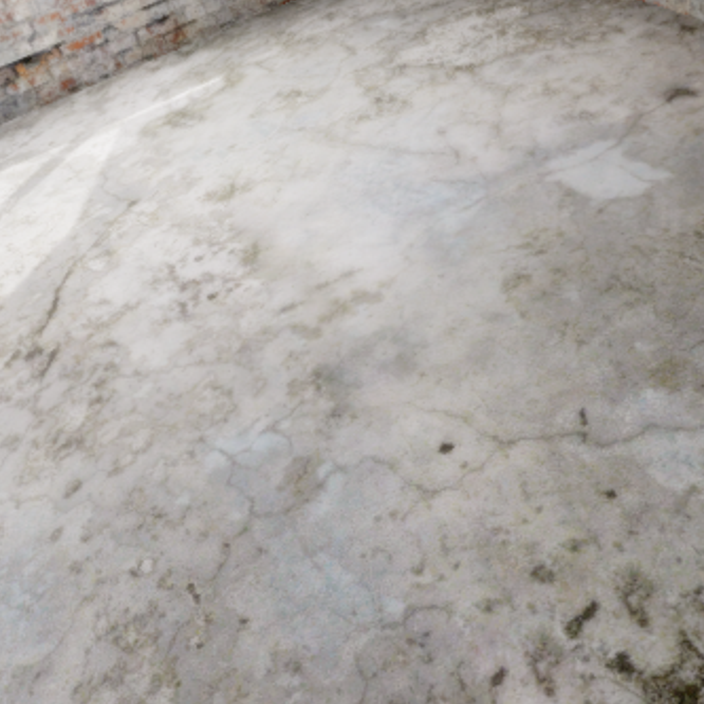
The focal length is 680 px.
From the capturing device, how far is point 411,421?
1.99m

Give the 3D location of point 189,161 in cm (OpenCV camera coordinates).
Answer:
(-84, -98, 344)

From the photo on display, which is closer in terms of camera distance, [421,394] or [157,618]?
[157,618]

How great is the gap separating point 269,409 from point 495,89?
200 cm

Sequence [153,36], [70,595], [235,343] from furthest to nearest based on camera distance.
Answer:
1. [153,36]
2. [235,343]
3. [70,595]

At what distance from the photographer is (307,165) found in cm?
313

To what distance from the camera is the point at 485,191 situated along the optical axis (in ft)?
8.80

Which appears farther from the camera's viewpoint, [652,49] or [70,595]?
[652,49]

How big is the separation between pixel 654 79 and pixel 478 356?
66.8 inches

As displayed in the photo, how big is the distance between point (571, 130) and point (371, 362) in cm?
142

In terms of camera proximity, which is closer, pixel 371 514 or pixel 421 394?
pixel 371 514

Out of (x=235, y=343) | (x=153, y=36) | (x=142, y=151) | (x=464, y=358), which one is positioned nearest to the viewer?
(x=464, y=358)

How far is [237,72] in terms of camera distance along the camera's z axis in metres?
4.09

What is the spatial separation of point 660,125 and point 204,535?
7.52 feet

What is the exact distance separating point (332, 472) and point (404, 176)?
1.47m

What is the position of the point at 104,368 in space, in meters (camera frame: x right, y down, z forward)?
(-0.92, 0.06, 2.46)

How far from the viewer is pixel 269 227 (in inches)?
112

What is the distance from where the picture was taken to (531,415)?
191cm

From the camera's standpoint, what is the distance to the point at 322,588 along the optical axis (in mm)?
1686

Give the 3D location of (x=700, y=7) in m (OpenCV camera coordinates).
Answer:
(1.57, -1.56, 3.19)

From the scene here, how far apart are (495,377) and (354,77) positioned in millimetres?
2291

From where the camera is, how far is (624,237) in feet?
7.63

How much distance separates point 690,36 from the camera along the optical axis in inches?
123
